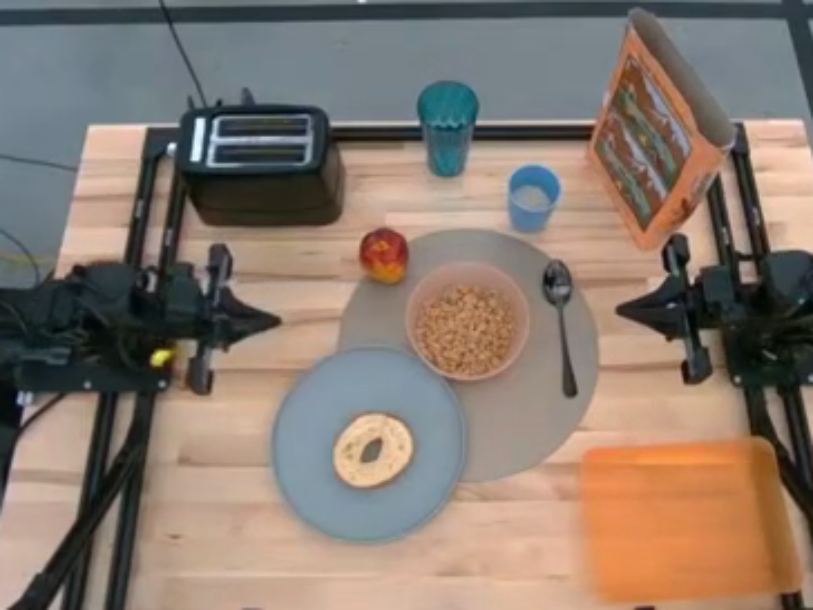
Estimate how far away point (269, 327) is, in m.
0.875
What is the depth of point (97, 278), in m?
0.783
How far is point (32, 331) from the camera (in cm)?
91.3
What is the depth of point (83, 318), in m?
0.819
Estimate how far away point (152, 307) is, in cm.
84.9
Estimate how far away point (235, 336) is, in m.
0.881
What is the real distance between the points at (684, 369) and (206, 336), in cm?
58.0
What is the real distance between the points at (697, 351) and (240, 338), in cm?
55.0
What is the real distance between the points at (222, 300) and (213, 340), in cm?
4.9
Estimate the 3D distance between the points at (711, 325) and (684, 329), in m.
0.037
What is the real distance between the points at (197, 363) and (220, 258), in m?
0.133
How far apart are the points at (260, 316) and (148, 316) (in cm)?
12.9
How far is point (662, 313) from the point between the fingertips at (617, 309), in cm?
5.3
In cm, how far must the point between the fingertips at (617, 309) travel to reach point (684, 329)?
8.1
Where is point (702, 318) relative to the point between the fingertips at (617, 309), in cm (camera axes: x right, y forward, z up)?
9.3, -3.2, -0.8
